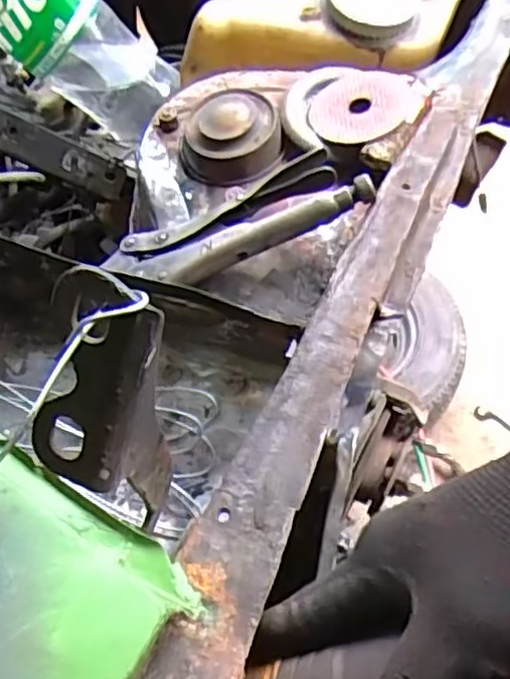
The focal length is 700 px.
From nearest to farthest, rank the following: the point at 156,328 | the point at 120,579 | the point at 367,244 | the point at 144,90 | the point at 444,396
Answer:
the point at 156,328 < the point at 120,579 < the point at 367,244 < the point at 144,90 < the point at 444,396

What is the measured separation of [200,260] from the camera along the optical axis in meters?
0.45

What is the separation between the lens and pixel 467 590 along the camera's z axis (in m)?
0.22

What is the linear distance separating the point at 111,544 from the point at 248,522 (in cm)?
6.4

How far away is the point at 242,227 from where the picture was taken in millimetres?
446

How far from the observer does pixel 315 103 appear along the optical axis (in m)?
0.50

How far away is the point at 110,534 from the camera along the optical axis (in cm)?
31.4

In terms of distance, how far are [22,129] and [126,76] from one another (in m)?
0.15

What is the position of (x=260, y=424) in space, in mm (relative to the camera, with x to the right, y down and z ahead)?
(2, 43, 353)

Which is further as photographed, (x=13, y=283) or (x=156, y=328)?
(x=13, y=283)

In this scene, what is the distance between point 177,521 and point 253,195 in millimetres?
215

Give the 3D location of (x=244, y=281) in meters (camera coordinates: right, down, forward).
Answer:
(-0.007, -0.038, 0.473)

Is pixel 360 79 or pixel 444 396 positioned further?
pixel 444 396

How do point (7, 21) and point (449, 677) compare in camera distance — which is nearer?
point (449, 677)

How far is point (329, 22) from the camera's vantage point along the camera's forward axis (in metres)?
0.56

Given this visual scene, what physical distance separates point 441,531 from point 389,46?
0.44 m

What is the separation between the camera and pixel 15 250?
1.401 feet

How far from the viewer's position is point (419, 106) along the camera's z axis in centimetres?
49.9

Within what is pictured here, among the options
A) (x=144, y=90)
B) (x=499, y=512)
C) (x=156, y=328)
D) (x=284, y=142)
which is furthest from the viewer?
(x=144, y=90)

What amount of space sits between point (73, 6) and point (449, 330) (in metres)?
1.08

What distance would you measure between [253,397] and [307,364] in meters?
0.07

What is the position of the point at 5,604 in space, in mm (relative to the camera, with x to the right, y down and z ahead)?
(-97, 103, 262)

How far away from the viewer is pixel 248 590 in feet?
0.99
